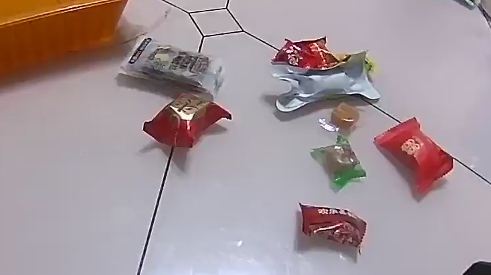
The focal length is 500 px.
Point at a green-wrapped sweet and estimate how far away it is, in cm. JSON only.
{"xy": [338, 161], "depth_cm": 38.2}
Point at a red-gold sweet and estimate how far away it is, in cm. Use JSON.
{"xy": [186, 121], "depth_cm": 37.4}
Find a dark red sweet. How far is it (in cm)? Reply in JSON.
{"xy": [332, 225], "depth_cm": 34.3}
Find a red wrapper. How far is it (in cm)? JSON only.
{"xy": [304, 53], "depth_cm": 45.8}
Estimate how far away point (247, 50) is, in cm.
48.8
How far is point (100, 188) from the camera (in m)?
0.373
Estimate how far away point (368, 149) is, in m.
0.413
